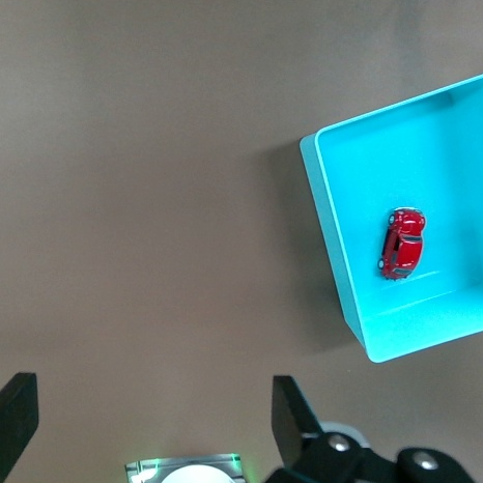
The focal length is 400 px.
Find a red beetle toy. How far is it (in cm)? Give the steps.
Pixel: (400, 244)
Endpoints: (396, 279), (411, 209)
Size in pixels = √((411 − 396)² + (279 − 209)²) = 72 px
Real size ≈ 10.2 cm
Distance = focal length × real size / size in pixels = 400 × 10.2 / 72 = 56.7 cm
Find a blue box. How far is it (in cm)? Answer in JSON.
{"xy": [330, 232], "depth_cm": 53.0}
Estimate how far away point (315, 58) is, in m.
0.531
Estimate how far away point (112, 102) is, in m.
0.543
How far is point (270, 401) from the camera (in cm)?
63.6
